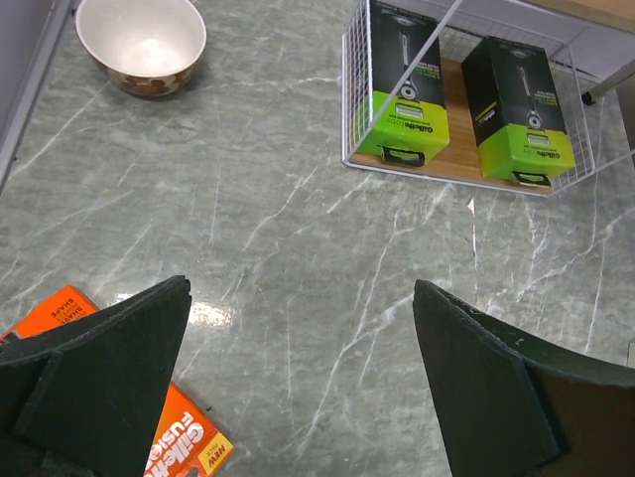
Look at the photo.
Depth from the camera, the orange pack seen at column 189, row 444 as reference: is the green box seen at column 523, row 143 closer or farther? farther
Looking at this photo, which direction (right or left) should the gripper shift to avoid the green box seen at column 523, row 143? left
quick one: in the image, would the orange pack go down or up to get to the green box seen at column 523, row 143? up
Is the orange pack to the right of the tool center point of the end effector? Write 1 for yes and 0 for no. 0
